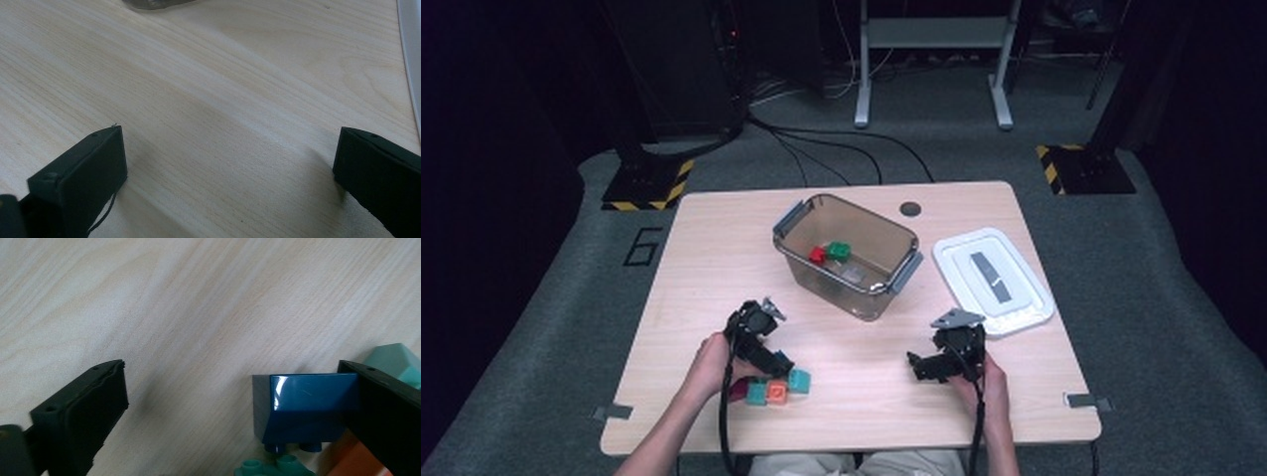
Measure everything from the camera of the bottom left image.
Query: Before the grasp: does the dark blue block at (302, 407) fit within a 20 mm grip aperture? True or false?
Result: False.
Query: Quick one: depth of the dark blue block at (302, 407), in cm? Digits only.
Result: 7.8
